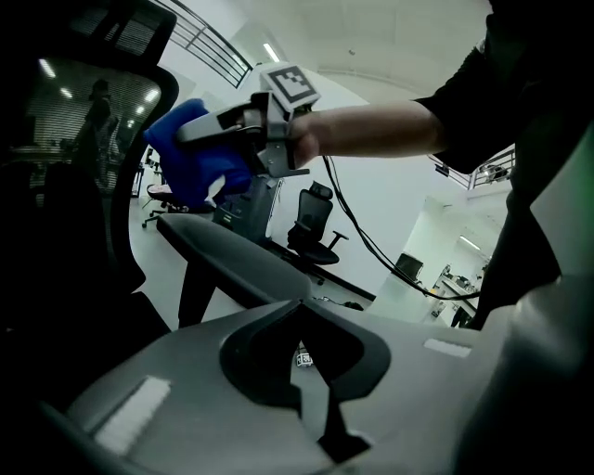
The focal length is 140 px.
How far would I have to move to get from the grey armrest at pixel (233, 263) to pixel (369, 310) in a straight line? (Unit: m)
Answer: Approximately 2.01 m.
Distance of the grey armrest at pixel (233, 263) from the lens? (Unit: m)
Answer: Approximately 0.15 m.
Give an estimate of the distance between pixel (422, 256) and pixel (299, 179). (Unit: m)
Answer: Approximately 4.20 m.
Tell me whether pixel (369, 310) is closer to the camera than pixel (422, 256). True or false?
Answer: True.
